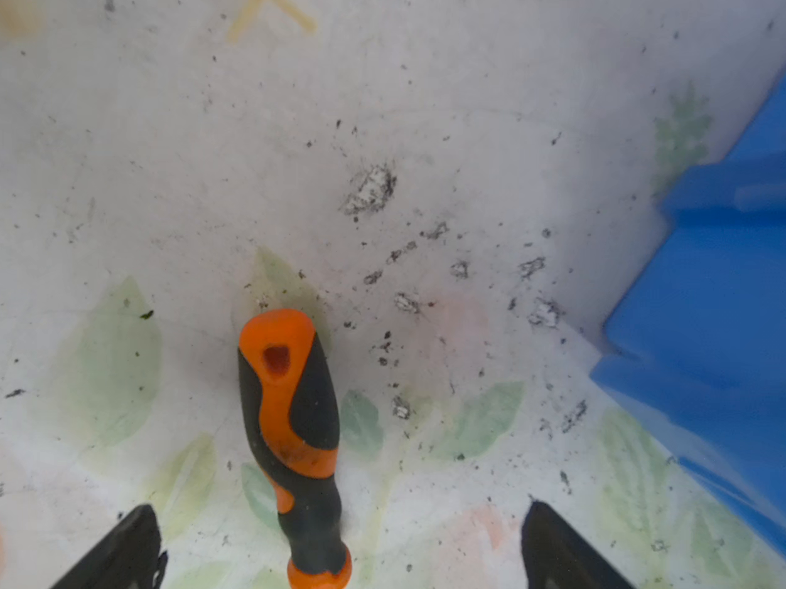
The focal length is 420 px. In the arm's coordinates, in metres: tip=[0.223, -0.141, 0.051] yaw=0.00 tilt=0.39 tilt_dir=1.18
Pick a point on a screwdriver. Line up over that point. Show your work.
Screwdriver: at (294, 450)
Spot straight below the gripper: (329, 484)
Gap right in the picture ≈ -0.010 m
Gap up in the picture ≈ 0.011 m
Picture right, in the arm's axes = (cos(yaw), sin(yaw)) = (cos(0.00), sin(0.00)) = (1.000, 0.000)
Picture up, in the arm's axes = (-sin(yaw), cos(yaw)) = (0.000, 1.000)
Move = gap right · picture right + gap up · picture up = -0.010 · (1.000, 0.000) + 0.011 · (0.000, 1.000) = (-0.010, 0.011) m
Target = tip + move = (0.223, -0.141) + (-0.010, 0.011) = (0.213, -0.130) m
Length of the move = √((-0.010)² + 0.011²) = 0.015 m
Lined up before moving (within 0.02 m)? 0.015 < 0.02, so yes
